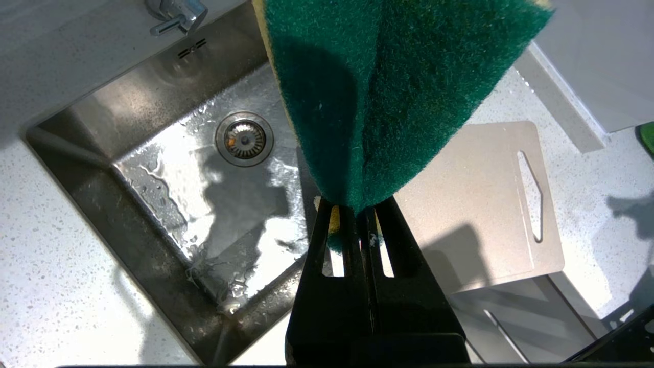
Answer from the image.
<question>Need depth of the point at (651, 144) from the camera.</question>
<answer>58.9 cm</answer>
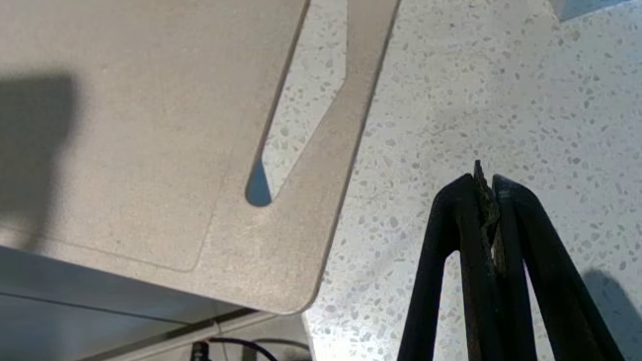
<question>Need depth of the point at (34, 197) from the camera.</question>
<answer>31.4 cm</answer>
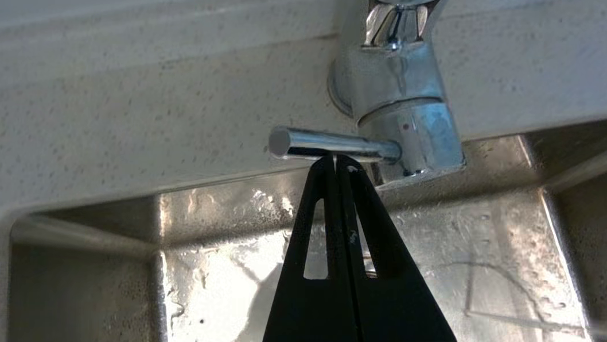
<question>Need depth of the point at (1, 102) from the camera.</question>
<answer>25.1 cm</answer>
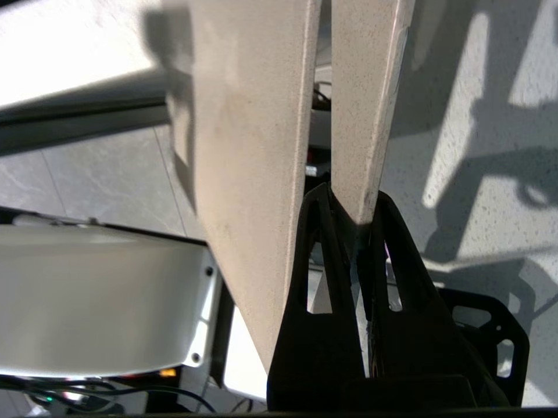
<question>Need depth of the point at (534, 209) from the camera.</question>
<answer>31.5 cm</answer>
